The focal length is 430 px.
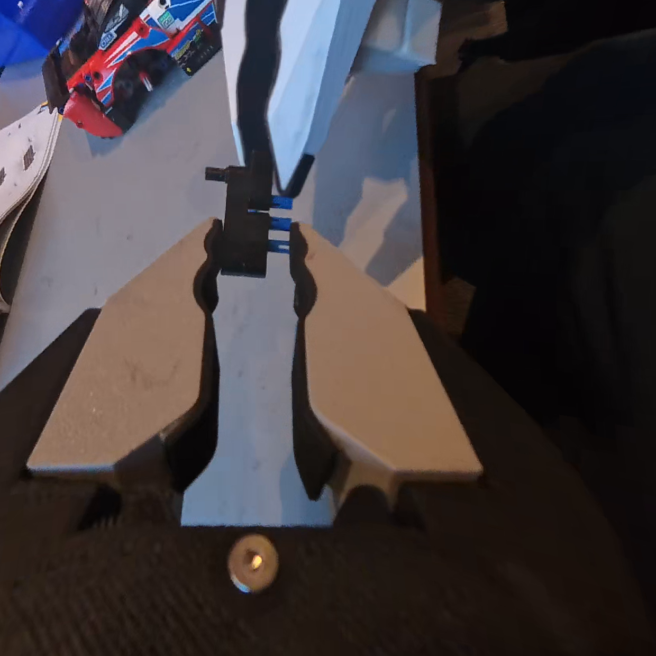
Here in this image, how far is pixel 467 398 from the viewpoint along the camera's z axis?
8.2cm

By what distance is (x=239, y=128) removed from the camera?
0.464 ft

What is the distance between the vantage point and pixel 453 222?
312 millimetres

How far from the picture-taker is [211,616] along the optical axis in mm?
49

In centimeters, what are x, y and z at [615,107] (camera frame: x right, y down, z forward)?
(16.3, -13.1, 26.1)

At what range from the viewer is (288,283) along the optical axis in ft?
0.67

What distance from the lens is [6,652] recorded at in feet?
0.14

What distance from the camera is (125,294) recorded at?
0.09 m

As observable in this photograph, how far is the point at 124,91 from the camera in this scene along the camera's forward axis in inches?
11.85

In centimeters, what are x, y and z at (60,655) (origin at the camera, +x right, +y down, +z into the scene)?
(-2.8, 3.2, 4.5)

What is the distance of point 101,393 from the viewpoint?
0.236 ft
